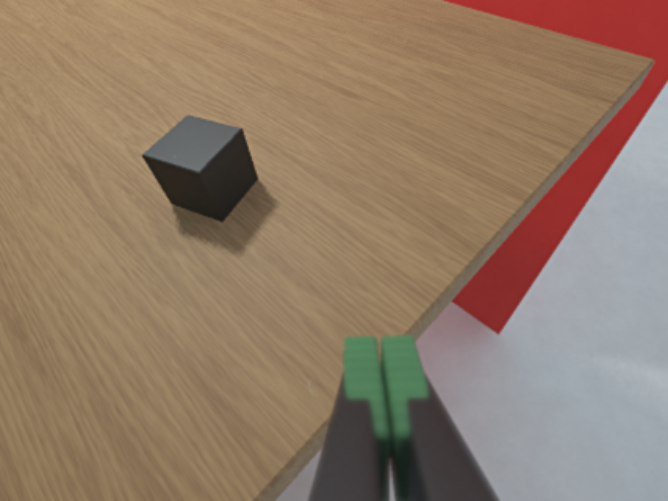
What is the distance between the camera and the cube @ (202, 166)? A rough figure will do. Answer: About 22cm.
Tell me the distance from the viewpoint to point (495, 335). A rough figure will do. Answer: I'd estimate 106cm.
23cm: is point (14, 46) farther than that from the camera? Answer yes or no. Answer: yes
